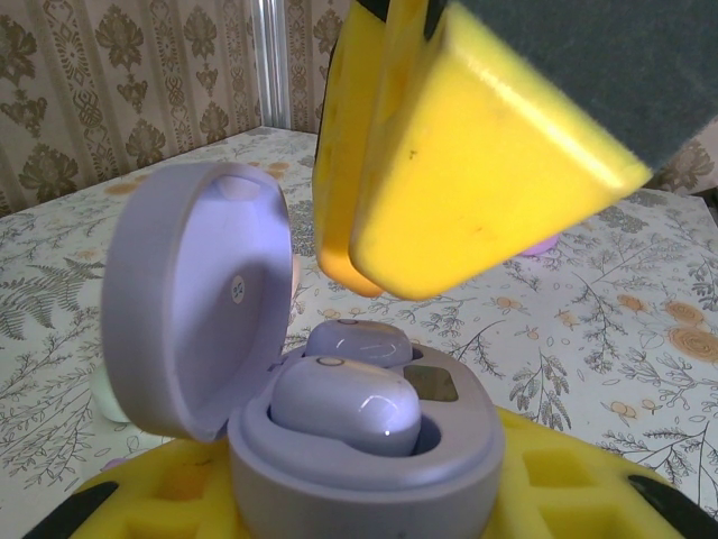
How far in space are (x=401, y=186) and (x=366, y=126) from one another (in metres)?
0.039

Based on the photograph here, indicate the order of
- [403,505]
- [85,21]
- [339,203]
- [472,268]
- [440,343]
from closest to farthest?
[403,505] → [472,268] → [339,203] → [440,343] → [85,21]

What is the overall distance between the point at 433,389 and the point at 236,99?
0.796m

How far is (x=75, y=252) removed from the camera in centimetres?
40.5

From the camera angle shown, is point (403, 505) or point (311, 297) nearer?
point (403, 505)

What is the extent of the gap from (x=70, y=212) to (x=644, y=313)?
0.574 m

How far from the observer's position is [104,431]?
241mm

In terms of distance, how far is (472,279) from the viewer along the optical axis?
0.384 meters

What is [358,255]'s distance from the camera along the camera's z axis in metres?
0.069

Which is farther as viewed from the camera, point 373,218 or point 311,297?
point 311,297

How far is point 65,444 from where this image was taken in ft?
0.764

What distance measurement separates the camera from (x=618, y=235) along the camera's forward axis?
46.4 cm

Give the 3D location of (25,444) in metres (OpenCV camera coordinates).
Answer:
(-0.181, 0.093, 0.232)

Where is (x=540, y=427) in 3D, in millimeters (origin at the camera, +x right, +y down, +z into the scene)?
(30, 27, 75)

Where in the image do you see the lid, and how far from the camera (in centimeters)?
(196, 304), 6.7 centimeters

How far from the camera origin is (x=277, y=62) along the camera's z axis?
2.594ft

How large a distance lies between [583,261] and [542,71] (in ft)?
1.354

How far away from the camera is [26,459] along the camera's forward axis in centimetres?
22.5

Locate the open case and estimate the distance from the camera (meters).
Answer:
[370,477], 0.047 meters
